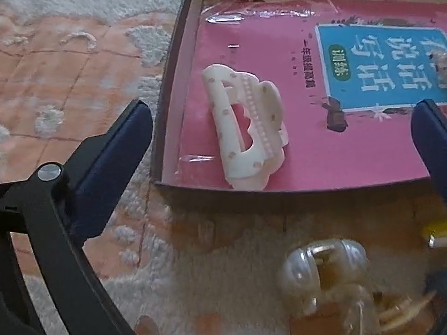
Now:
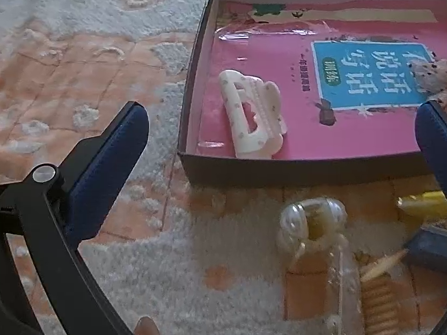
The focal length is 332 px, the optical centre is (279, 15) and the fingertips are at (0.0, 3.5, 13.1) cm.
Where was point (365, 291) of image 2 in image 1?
out of view
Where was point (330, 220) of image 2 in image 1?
[347, 268]
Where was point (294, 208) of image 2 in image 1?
[302, 256]
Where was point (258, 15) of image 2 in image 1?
out of view
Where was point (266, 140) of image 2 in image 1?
[264, 160]
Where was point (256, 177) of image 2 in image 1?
[251, 206]
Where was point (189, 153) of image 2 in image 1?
[167, 181]
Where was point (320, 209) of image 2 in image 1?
[335, 256]
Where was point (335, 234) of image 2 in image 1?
[353, 285]
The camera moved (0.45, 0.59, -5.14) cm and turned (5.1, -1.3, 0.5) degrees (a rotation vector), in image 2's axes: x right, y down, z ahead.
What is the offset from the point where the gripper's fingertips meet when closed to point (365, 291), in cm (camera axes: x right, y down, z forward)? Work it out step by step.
In image 1: out of view, so can't triangulate
Depth by eye ≈ 12.4 cm
Right of the camera ≈ 4.5 cm
Down from the camera ≈ 14.5 cm
Offset = (right, down, depth) - fingertips = (4.5, 14.5, 12.4) - (0.0, 3.5, 13.1) = (4.5, 11.0, -0.7) cm
Would the fingertips close on that exact spot? no
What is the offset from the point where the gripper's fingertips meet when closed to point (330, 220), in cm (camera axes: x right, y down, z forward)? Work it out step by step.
In image 1: (347, 268)
Lens distortion: too large to triangulate
Depth by eye ≈ 14.3 cm
Right of the camera ≈ 2.6 cm
Down from the camera ≈ 10.4 cm
Offset = (right, down, depth) - fingertips = (2.6, 10.4, 14.3) - (0.0, 3.5, 13.1) = (2.6, 6.9, 1.2) cm
Would the fingertips close on that exact spot? no
